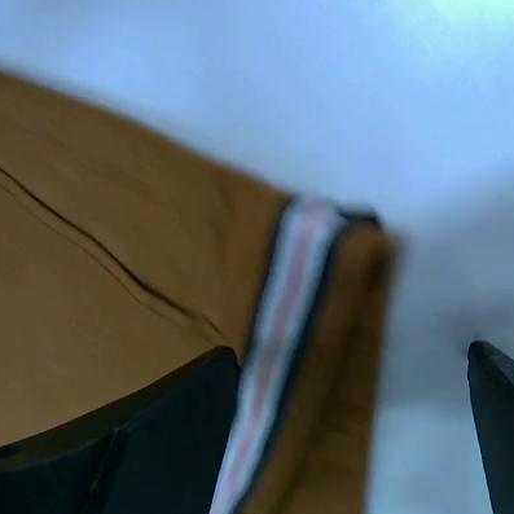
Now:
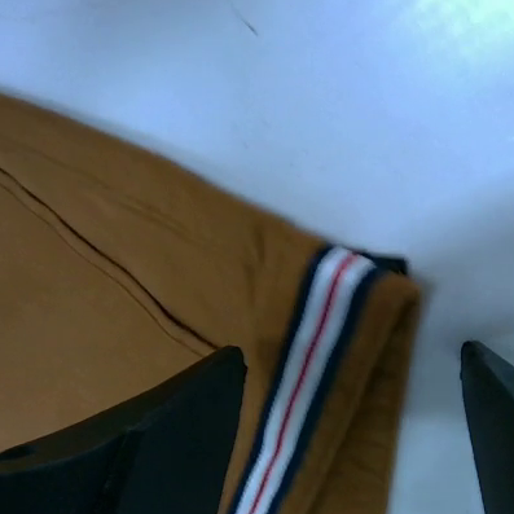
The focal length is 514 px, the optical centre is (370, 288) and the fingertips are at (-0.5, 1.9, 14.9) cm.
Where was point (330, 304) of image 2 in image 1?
[302, 261]
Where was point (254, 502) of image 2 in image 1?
[234, 470]
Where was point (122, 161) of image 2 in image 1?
[83, 122]
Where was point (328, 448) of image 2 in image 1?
[306, 412]
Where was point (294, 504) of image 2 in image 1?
[275, 471]
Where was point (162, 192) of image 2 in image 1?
[126, 153]
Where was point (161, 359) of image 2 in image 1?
[133, 328]
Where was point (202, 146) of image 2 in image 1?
[165, 104]
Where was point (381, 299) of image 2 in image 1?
[354, 254]
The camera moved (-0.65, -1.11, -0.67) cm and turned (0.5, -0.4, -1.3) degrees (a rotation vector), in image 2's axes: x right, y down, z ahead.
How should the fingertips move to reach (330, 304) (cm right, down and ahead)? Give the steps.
Same point in image 1: (302, 261)
Lens distortion: small
Corrected for the turn = (302, 261) rotated by (-0.5, 0.4, 1.3) degrees = (306, 264)
Parallax in y = 264 − 304 = -40 px
Pixels from centre = 264 − 288 = -24 px
Depth = (focal length × move down − pixels from centre × move ahead) / parallax = (514 × (-1.11) − (-24) × (-0.67)) / (-40) = (-570.54 − 16.08) / (-40) = -586.62 / (-40) = 14.7 cm
Right of the camera = (x − centre x) × depth / focal length = (330 − 370) × 14.7 / 514 = -1.1 cm
Down from the camera = (y − centre y) × depth / focal length = (304 − 288) × 14.7 / 514 = 0.5 cm
From the fingertips = (right, down, depth) − fingertips = (-1.1, 0.5, 14.7) − (-0.5, 1.9, 14.9) = (-0.6, -1.4, -0.2) cm
Between the fingers? maybe
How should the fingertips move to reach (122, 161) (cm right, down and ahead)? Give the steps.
Same point in image 1: (83, 122)
Lens distortion: small
Corrected for the turn = (83, 122) rotated by (-0.5, 0.4, 1.3) degrees = (92, 121)
Parallax in y = 121 − 161 = -40 px
Pixels from centre = 121 − 288 = -167 px
Depth = (focal length × move down − pixels from centre × move ahead) / parallax = (514 × (-1.11) − (-167) × (-0.67)) / (-40) = (-570.54 − 111.89) / (-40) = -682.43 / (-40) = 17.1 cm
Right of the camera = (x − centre x) × depth / focal length = (122 − 370) × 17.1 / 514 = -8.3 cm
Down from the camera = (y − centre y) × depth / focal length = (161 − 288) × 17.1 / 514 = -4.2 cm
From the fingertips = (right, down, depth) − fingertips = (-8.3, -4.2, 17.1) − (-0.5, 1.9, 14.9) = (-7.8, -6.1, 2.2) cm
Between the fingers? no
